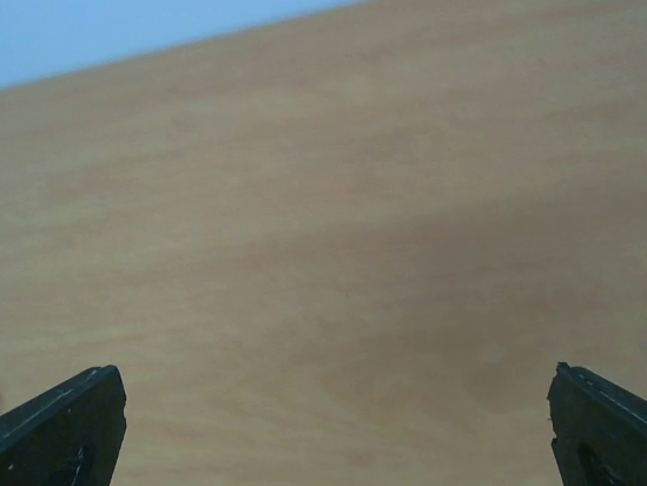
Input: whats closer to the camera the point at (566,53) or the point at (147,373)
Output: point at (147,373)
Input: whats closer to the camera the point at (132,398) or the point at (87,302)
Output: point at (132,398)
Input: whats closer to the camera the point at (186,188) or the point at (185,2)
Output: point at (186,188)
